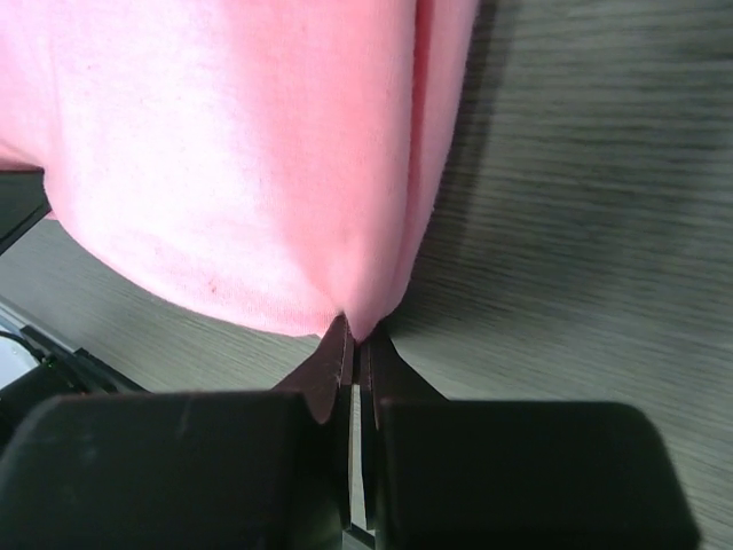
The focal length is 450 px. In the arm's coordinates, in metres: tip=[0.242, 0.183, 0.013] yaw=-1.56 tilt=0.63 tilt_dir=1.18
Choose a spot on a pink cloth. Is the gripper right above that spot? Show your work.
Pink cloth: pixel (243, 154)
Going straight down, the gripper lands at: (365, 322)
Gap right in the picture ≈ -0.034 m
Gap up in the picture ≈ 0.054 m
Picture right, in the arm's axes = (cos(yaw), sin(yaw)) = (cos(-1.56), sin(-1.56)) = (0.011, -1.000)
Picture up, in the arm's axes = (-sin(yaw), cos(yaw)) = (1.000, 0.011)
Move = gap right * picture right + gap up * picture up = -0.034 * (0.011, -1.000) + 0.054 * (1.000, 0.011) = (0.054, 0.035) m
New position = tip + move = (0.242, 0.183) + (0.054, 0.035) = (0.296, 0.218) m
Length of the move = sqrt(0.054^2 + 0.035^2) = 0.064 m
Lined up (within 0.02 m)? 0.064 >= 0.02, so no
